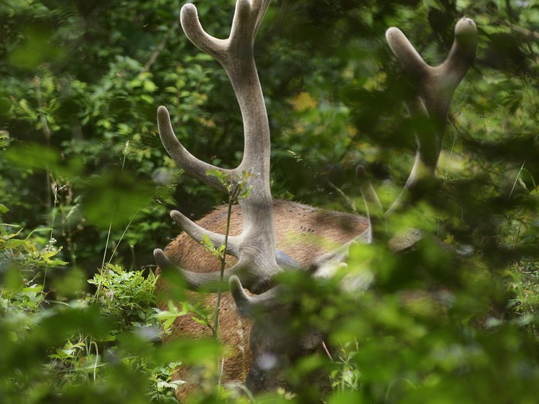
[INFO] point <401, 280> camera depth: 1.6 metres.
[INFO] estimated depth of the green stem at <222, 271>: 2.0 metres.
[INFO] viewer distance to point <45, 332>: 1.5 metres.
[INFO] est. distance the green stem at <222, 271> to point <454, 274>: 0.5 metres.
